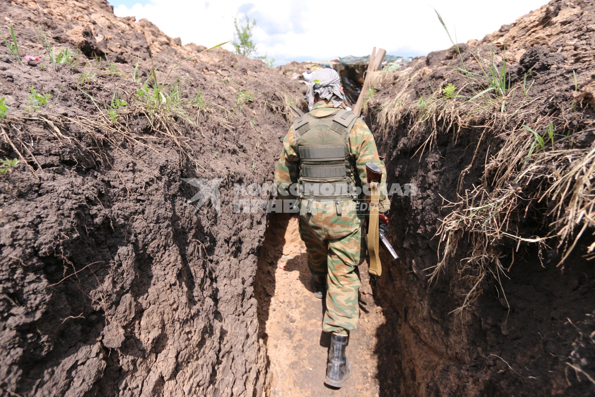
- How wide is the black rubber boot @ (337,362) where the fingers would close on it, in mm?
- 114 millimetres
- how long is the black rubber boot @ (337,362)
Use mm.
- It's about 295 millimetres long.
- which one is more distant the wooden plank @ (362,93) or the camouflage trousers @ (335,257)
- The more distant is the wooden plank.
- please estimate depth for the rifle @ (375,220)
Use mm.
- The depth is 1752 millimetres.
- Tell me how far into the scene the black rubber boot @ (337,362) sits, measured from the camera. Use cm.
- About 183.2 centimetres.
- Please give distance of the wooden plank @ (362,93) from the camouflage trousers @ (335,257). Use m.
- Just about 2.265 metres.
